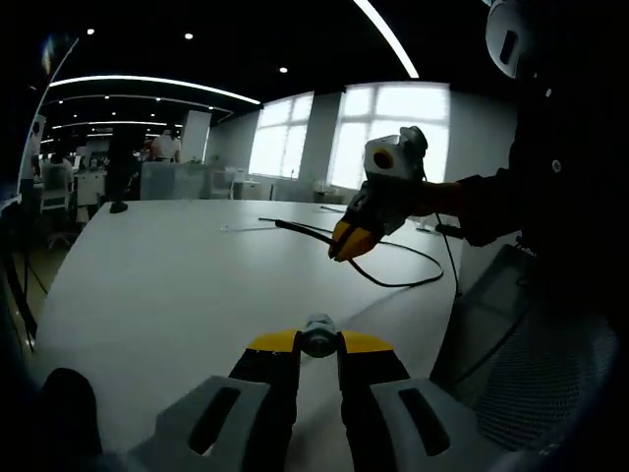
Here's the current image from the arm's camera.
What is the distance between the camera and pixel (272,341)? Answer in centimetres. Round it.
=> roughly 9 centimetres
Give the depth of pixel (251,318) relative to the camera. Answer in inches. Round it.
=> roughly 10 inches
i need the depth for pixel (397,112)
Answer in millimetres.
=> roughly 2352 millimetres
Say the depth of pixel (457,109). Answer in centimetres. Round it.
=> roughly 179 centimetres
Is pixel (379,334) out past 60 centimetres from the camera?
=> nope
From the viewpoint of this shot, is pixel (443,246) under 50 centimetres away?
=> nope
